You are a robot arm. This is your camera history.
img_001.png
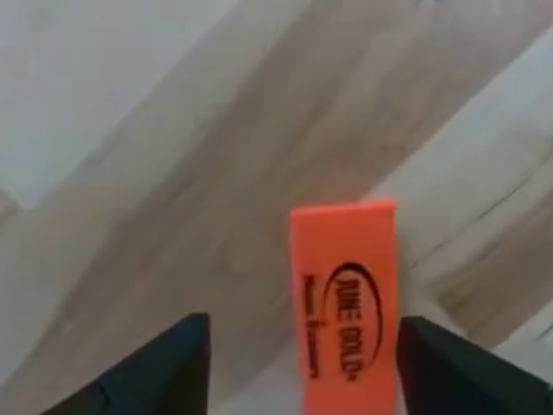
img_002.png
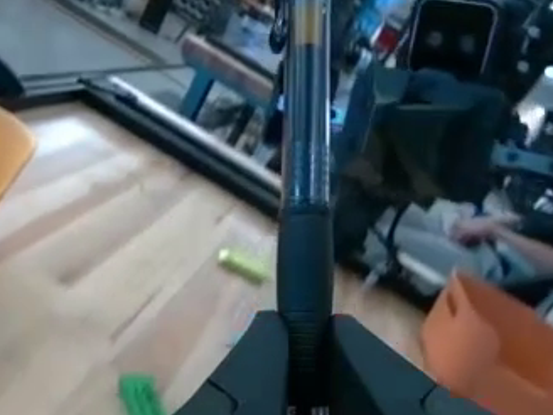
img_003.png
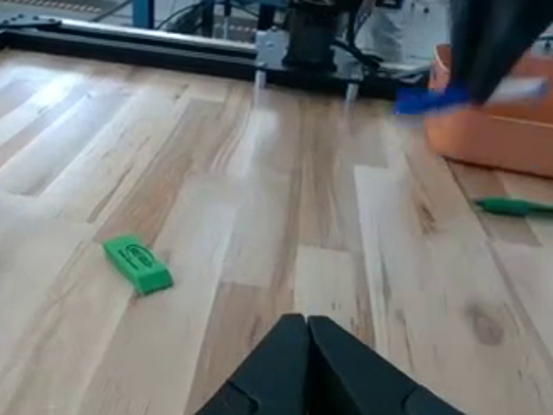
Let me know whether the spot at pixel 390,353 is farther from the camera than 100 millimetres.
Yes.
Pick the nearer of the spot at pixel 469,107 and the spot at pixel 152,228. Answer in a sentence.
Comparing the spot at pixel 469,107 with the spot at pixel 152,228, the nearer to the camera is the spot at pixel 152,228.
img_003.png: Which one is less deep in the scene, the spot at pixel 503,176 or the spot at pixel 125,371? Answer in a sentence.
Of the spot at pixel 503,176 and the spot at pixel 125,371, the lower depth value goes to the spot at pixel 125,371.
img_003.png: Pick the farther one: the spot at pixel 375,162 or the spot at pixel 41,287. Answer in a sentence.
Out of the spot at pixel 375,162 and the spot at pixel 41,287, the one further from the camera is the spot at pixel 375,162.
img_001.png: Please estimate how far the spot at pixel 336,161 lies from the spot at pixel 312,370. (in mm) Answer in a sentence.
The distance separating the spot at pixel 336,161 and the spot at pixel 312,370 is roughly 42 millimetres.
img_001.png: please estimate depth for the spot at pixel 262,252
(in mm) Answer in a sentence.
The distance between the lens and the spot at pixel 262,252 is 108 millimetres.
